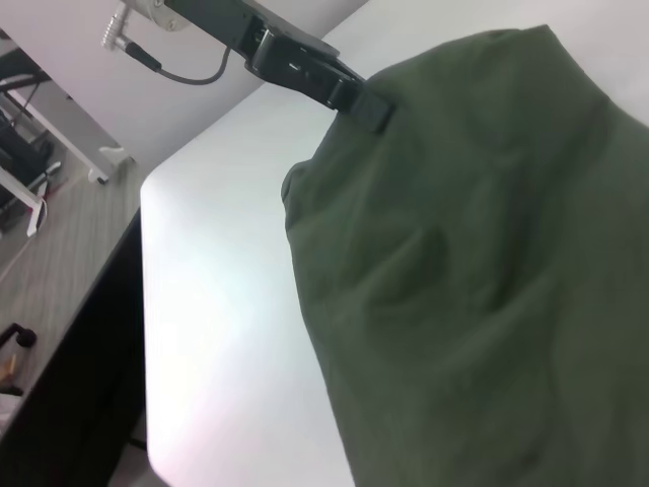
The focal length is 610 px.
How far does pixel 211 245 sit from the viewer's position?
1.665 ft

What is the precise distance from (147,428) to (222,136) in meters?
0.348

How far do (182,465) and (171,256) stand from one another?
0.222 metres

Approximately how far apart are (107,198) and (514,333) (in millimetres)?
2642

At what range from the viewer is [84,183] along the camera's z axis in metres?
3.013

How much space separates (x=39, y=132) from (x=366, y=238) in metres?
3.358

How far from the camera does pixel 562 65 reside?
348mm

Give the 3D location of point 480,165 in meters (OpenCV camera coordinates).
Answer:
(0.084, -0.046, 0.346)

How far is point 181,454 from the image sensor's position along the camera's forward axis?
36.1 cm

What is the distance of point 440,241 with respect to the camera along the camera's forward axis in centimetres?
33.2

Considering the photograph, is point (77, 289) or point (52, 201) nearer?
point (77, 289)

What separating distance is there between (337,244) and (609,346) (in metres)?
0.174

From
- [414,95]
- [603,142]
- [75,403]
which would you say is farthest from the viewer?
[75,403]

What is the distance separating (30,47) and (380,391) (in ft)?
1.735

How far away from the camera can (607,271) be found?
27.1 centimetres

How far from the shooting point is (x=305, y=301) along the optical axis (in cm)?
37.0

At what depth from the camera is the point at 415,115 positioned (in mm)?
382

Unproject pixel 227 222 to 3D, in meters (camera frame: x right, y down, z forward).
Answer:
(-0.086, -0.020, 0.517)

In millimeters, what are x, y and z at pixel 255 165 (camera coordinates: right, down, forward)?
(-69, -74, 562)

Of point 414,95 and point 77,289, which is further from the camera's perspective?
point 77,289

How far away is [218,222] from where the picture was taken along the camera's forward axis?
527 mm

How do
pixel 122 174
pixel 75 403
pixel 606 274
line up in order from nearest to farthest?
1. pixel 606 274
2. pixel 75 403
3. pixel 122 174
